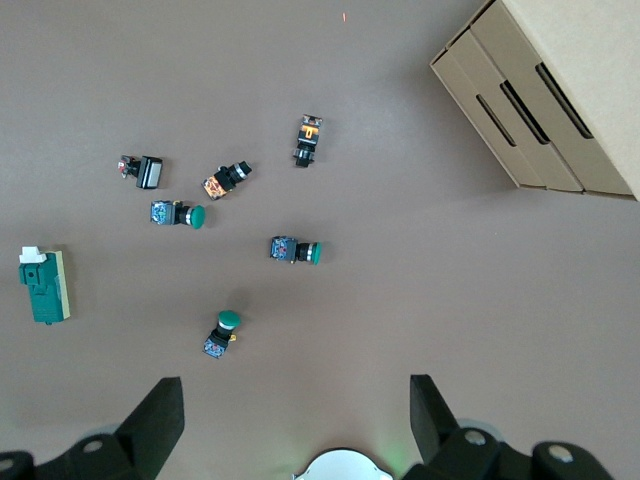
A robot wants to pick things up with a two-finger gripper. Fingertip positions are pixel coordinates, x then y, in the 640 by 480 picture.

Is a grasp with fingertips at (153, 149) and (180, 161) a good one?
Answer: No

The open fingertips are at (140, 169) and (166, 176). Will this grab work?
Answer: Yes

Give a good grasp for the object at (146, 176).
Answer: [[136, 167], [170, 174]]

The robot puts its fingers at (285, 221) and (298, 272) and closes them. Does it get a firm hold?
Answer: Yes

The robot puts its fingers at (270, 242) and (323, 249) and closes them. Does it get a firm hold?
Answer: Yes

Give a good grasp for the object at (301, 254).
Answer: [[293, 265], [299, 231]]

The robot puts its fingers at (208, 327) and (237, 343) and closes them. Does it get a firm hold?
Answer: Yes

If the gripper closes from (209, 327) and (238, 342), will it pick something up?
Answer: Yes

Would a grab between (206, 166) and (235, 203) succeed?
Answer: Yes

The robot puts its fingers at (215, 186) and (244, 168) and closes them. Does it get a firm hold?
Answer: No

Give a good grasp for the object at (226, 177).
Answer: [[218, 163], [240, 191]]

